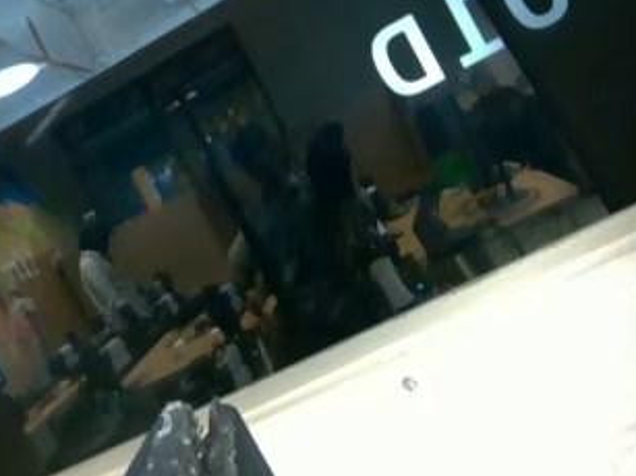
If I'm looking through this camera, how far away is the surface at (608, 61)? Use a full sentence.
The z-distance from the camera to the surface at (608, 61) is 79.3 centimeters.
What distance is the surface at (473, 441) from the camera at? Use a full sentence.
By my estimate, the surface at (473, 441) is 81.0 centimeters from the camera.
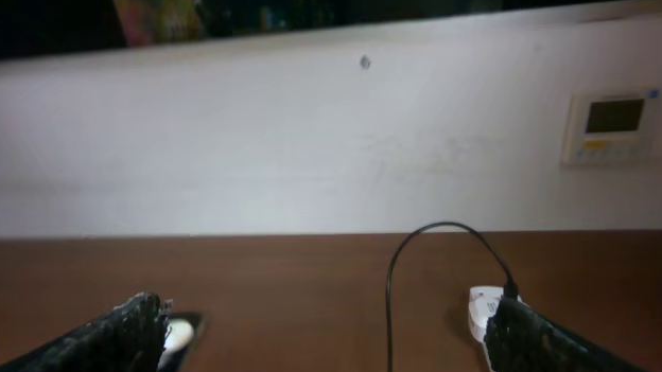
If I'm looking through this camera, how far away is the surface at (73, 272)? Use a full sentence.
The z-distance from the camera to the surface at (73, 272) is 66.2 centimeters.
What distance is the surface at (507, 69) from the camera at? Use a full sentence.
By my estimate, the surface at (507, 69) is 57.6 centimeters from the camera.
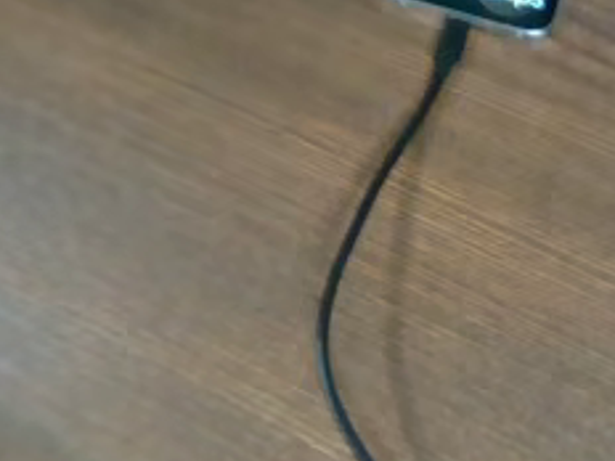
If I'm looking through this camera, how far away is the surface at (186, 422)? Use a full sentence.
The z-distance from the camera to the surface at (186, 422) is 32.5 centimeters.
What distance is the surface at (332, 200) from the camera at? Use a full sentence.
By my estimate, the surface at (332, 200) is 34.1 centimeters from the camera.
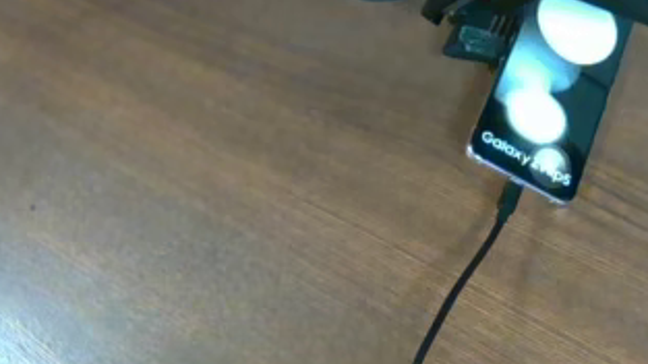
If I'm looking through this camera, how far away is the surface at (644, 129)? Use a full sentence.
The z-distance from the camera to the surface at (644, 129) is 40.9 centimeters.
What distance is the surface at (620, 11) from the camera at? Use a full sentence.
By my estimate, the surface at (620, 11) is 33.2 centimeters from the camera.
